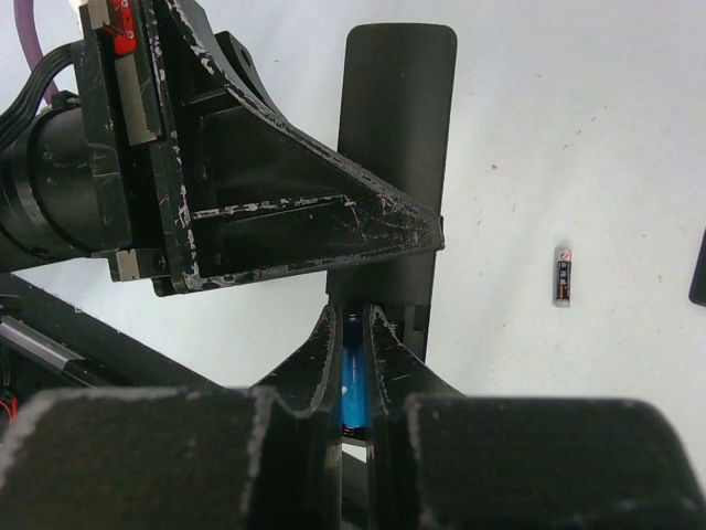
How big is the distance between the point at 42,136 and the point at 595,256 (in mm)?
336

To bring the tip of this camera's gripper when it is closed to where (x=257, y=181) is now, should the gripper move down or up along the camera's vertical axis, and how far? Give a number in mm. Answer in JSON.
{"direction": "up", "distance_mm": 46}

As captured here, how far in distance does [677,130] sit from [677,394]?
0.647 feet

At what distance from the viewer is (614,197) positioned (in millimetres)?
325

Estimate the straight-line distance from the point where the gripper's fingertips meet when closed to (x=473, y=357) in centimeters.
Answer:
19.7

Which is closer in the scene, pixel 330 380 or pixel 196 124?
pixel 330 380

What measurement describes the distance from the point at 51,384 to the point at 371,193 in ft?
1.191

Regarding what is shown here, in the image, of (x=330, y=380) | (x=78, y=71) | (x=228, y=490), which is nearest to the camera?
(x=228, y=490)

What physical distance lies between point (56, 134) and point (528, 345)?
303mm

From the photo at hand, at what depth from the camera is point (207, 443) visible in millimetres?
32

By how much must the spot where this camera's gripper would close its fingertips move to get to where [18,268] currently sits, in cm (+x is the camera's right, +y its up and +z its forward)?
(-14.5, 1.6, 3.4)

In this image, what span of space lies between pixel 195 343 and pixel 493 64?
0.340 m

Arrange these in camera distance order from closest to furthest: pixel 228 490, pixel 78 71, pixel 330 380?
pixel 228 490
pixel 330 380
pixel 78 71

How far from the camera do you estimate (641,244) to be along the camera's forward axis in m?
0.316

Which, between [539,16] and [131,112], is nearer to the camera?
[131,112]

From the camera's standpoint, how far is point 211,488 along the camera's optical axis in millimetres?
30

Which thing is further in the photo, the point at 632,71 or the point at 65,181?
the point at 632,71

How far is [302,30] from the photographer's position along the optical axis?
0.392m

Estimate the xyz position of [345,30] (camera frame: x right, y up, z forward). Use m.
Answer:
(-0.011, 0.214, 0.386)

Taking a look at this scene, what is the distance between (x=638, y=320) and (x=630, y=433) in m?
0.329

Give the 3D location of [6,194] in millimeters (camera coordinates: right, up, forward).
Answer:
(-128, 26, 155)

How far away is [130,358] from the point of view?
366 millimetres

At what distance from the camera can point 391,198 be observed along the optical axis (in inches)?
5.56

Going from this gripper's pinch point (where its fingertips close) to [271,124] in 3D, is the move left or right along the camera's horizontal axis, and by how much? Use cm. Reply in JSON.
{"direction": "left", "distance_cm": 2.7}

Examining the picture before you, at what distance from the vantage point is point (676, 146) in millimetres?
326

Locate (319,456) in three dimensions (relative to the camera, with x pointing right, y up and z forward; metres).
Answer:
(-0.004, -0.022, 0.050)

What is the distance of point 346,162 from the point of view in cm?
14.3
